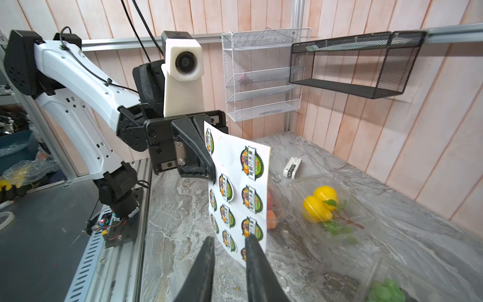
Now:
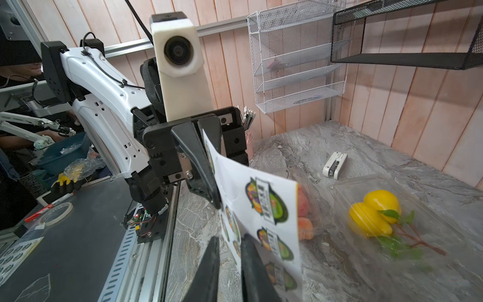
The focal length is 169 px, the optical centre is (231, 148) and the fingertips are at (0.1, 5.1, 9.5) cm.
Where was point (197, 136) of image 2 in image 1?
[194, 128]
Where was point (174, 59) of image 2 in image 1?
[181, 67]
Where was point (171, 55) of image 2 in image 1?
[179, 65]
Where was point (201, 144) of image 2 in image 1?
[198, 134]
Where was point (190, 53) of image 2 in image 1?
[194, 65]
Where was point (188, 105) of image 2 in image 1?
[184, 105]
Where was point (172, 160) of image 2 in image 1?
[168, 149]
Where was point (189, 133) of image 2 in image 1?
[187, 125]
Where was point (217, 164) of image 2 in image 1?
[219, 143]
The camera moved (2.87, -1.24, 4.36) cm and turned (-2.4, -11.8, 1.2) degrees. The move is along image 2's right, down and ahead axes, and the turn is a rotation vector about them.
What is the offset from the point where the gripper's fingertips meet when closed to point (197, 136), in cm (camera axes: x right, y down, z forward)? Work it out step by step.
Match in image 1: (194, 128)
Lens distortion: small
With the camera's turn undone = (194, 128) rotated by (2.4, 11.8, -1.2) degrees = (229, 122)
Disparity in x = 229 - 197 = 32 px
Pixels from centre = 229 - 231 = -2 px
Depth = (focal length * move right - pixels from centre * move ahead) / disparity = (169 * 2.87 - (-2) * 4.36) / 32 = (485.03 - (-8.72)) / 32 = 493.75 / 32 = 15.4 cm
Right of the camera = (x - centre x) * depth / focal length = (197 - 231) * 15.4 / 169 = -3.1 cm
Down from the camera = (y - centre y) * depth / focal length = (136 - 148) * 15.4 / 169 = -1.1 cm
From the fingertips = (right, down, depth) - fingertips = (-3.1, -1.1, 15.4) - (0.1, 5.1, 9.5) = (-3.2, -6.2, 5.9) cm
Between the fingers? no
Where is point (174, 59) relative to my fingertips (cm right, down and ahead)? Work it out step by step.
Match in image 1: (181, 67)
Lens distortion: small
With the camera's turn undone = (181, 67) rotated by (2.4, 11.8, -1.2) degrees = (215, 62)
Disparity in x = 215 - 174 = 41 px
Pixels from centre = 215 - 231 = -16 px
Depth = (focal length * move right - pixels from centre * move ahead) / disparity = (169 * 2.87 - (-16) * 4.36) / 41 = (485.03 - (-69.76)) / 41 = 554.79 / 41 = 13.5 cm
Right of the camera ≈ -4.6 cm
Down from the camera ≈ -6.6 cm
From the fingertips = (right, down, depth) - fingertips = (-4.6, -6.6, 13.5) - (0.1, 5.1, 9.5) = (-4.7, -11.7, 4.0) cm
Between the fingers? no
